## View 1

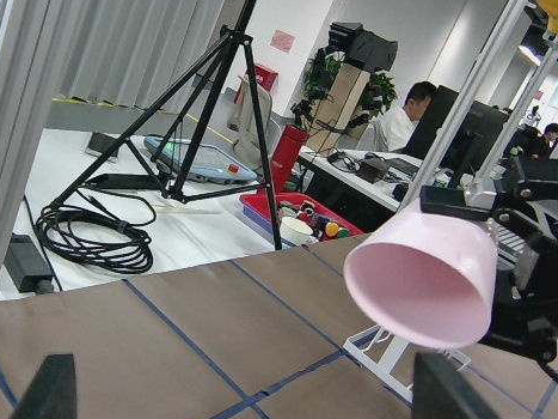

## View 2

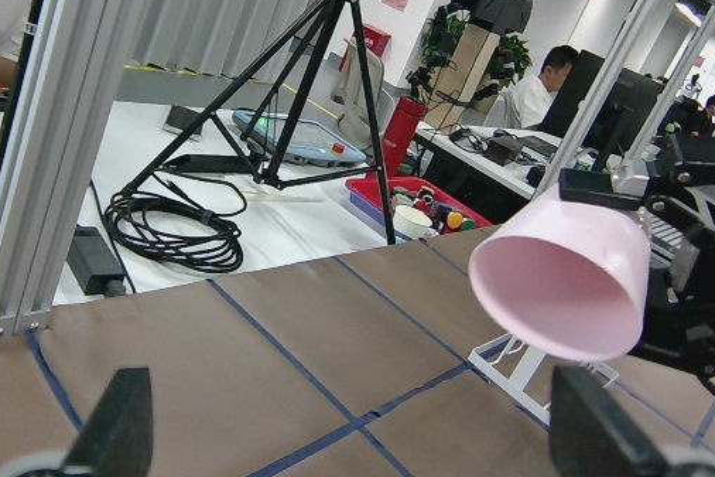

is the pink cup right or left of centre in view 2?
right
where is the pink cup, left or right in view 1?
right
